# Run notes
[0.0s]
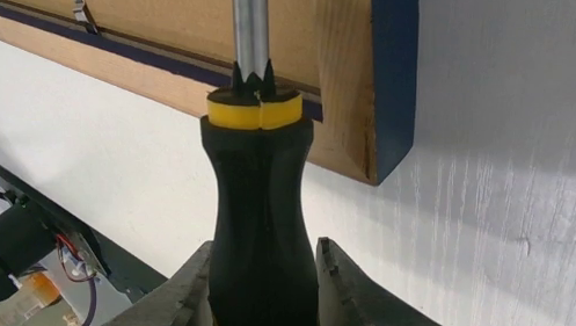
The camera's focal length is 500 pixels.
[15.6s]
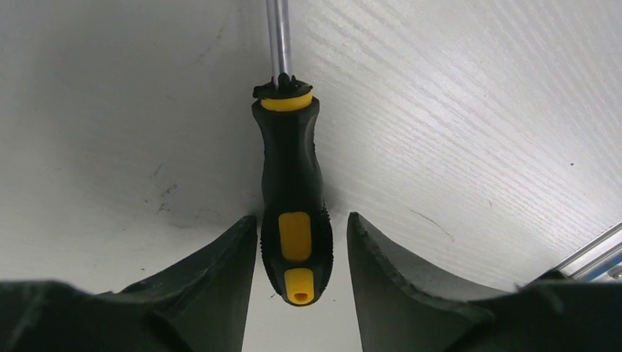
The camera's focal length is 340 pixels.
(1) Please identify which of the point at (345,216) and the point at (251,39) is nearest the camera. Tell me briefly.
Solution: Closer: the point at (251,39)
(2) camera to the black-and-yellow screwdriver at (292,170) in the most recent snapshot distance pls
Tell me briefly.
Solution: Roughly 11.9 cm.
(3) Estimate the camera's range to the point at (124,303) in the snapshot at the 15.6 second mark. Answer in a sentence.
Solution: I'd estimate 4.0 cm.
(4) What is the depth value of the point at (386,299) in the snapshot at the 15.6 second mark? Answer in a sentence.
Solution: It's roughly 8.0 cm from the lens.
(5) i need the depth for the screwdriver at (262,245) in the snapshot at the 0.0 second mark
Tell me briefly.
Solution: Approximately 10.6 cm.
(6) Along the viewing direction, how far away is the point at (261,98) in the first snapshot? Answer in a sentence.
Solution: It's roughly 10.3 cm from the lens.
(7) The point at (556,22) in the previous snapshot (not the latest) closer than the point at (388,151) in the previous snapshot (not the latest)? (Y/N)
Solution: Y
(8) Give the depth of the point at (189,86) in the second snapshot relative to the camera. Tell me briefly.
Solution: Close to 11.4 cm.
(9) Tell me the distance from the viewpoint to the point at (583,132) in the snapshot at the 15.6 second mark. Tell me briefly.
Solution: Depth: 17.5 cm.
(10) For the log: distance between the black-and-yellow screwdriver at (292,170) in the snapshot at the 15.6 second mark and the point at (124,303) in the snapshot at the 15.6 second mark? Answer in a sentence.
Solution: My estimate is 8.3 cm.
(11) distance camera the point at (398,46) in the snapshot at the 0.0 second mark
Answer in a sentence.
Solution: I'd estimate 11.2 cm.
